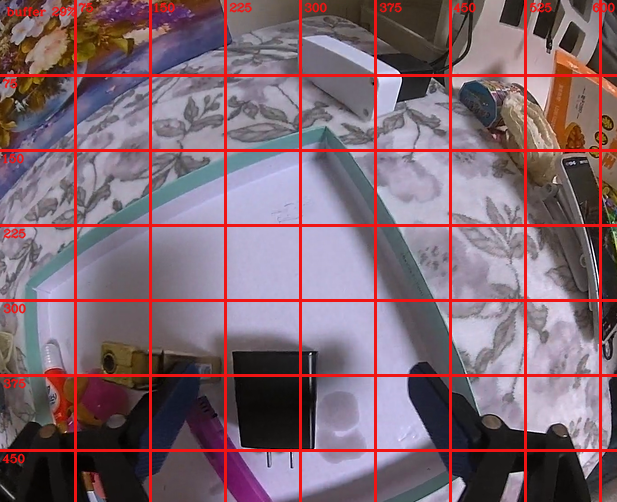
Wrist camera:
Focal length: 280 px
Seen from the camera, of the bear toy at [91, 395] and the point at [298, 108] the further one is the point at [298, 108].
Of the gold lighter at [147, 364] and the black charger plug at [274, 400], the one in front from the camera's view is the gold lighter.
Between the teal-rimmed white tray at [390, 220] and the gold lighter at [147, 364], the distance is 13.6 centimeters.
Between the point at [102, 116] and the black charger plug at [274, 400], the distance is 40.5 centimeters.
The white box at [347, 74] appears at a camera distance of 20.2 centimeters.
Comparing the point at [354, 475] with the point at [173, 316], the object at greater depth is the point at [173, 316].
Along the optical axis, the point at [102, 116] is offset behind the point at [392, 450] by 14.6 centimeters.
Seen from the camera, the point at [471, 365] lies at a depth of 14.2 centimeters.
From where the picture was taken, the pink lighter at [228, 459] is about 11.6 centimeters away.
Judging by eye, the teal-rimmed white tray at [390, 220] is 15.0 centimeters from the camera.
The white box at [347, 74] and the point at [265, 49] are 16.7 centimeters apart.
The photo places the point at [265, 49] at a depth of 28.9 centimeters.
